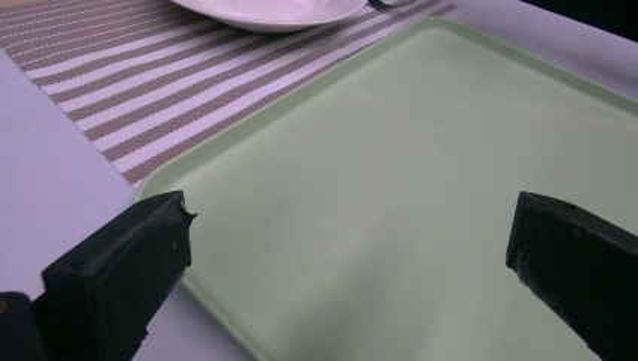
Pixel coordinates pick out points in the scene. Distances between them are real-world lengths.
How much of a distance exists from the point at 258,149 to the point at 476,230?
145 millimetres

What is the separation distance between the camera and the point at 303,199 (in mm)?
193

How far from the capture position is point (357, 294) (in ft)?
0.53

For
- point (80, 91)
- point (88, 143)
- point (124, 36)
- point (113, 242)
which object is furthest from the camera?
point (124, 36)

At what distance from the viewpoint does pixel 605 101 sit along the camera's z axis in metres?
0.31

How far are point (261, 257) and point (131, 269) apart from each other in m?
0.11

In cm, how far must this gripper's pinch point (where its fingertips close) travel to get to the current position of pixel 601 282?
6.9

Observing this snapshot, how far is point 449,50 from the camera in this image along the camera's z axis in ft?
1.11

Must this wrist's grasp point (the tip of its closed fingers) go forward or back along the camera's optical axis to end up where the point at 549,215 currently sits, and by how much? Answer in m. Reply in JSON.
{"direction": "back", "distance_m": 0.039}

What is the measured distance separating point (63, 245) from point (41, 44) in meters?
0.19

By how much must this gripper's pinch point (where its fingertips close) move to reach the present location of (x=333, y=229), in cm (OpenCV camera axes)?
(-0.2, 2.0, 7.0)

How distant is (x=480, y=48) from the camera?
13.87 inches

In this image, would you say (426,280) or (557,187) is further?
(557,187)

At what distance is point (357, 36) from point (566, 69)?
0.697 ft

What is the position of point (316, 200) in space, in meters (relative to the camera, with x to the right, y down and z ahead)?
(-0.001, 0.012, 0.194)

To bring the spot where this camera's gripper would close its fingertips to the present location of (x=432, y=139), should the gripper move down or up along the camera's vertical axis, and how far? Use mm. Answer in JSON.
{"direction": "up", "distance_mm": 39}

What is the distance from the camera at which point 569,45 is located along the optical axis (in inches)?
15.51

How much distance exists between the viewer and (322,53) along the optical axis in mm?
304

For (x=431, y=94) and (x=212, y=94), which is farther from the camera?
(x=431, y=94)

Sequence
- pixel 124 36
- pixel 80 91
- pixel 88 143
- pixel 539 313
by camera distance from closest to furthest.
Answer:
pixel 539 313 < pixel 88 143 < pixel 80 91 < pixel 124 36

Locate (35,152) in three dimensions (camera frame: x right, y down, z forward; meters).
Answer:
(-0.168, -0.017, 0.191)

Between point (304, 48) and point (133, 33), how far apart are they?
0.492 ft

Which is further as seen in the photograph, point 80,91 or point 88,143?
point 80,91

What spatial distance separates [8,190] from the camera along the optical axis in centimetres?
17.4

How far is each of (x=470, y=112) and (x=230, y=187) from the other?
20.7cm

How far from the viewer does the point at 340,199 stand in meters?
0.20

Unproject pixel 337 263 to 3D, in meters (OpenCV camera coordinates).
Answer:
(0.010, 0.043, 0.171)
